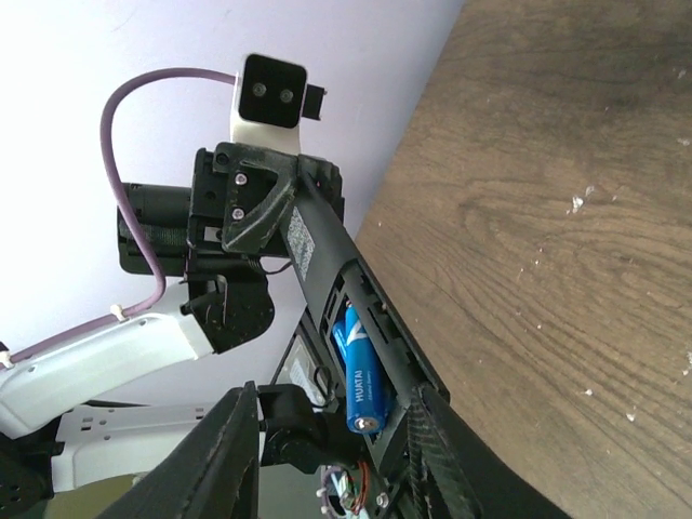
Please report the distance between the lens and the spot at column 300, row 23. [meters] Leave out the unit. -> 0.615
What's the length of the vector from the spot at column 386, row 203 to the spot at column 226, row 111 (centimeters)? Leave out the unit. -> 27.9
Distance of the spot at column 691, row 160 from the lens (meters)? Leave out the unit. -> 0.308
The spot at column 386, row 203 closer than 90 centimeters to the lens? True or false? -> true
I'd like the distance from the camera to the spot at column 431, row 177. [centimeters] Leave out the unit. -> 57.5
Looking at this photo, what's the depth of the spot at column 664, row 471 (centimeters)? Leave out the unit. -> 27.3
